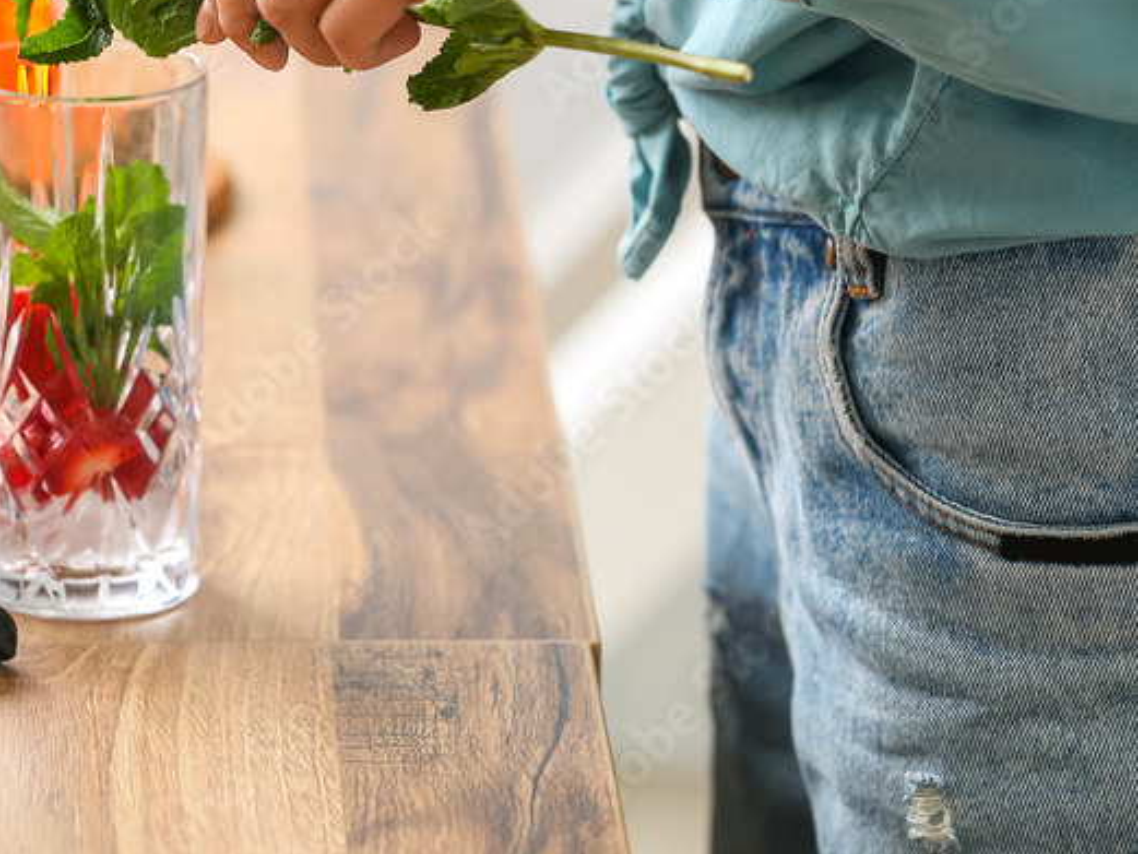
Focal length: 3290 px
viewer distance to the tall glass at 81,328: 936 mm
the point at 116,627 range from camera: 934 mm
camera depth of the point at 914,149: 913 mm
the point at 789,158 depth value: 938 mm
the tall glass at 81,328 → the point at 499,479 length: 164 mm
